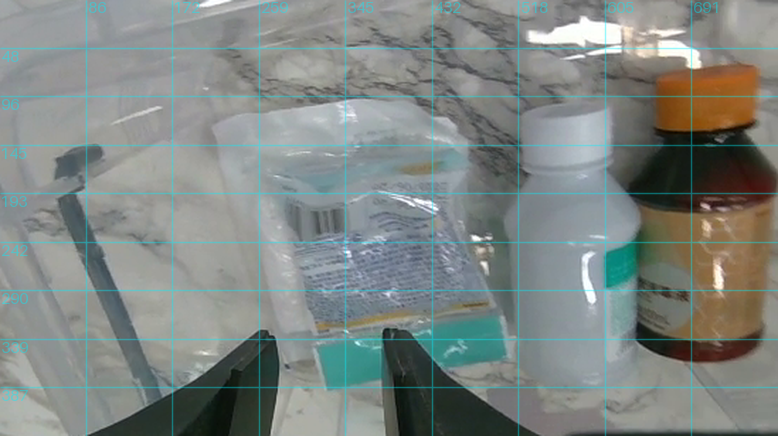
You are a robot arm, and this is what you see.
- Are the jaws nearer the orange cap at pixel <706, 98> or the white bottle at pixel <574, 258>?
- the white bottle
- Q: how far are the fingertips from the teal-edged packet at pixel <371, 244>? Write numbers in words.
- six centimetres
